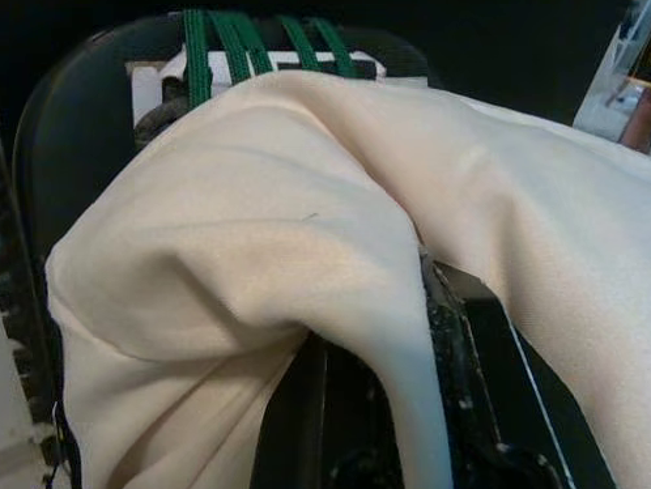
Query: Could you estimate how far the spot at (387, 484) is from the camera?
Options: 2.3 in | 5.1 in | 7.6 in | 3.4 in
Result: 2.3 in
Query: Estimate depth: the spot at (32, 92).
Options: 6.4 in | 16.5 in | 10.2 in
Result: 16.5 in
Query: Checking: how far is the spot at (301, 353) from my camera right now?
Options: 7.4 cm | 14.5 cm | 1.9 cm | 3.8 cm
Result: 7.4 cm
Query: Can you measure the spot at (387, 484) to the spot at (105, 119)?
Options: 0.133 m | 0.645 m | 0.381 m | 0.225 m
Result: 0.381 m
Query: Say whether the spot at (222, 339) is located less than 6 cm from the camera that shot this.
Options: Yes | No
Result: No
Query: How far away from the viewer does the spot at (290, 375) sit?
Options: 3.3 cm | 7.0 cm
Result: 7.0 cm
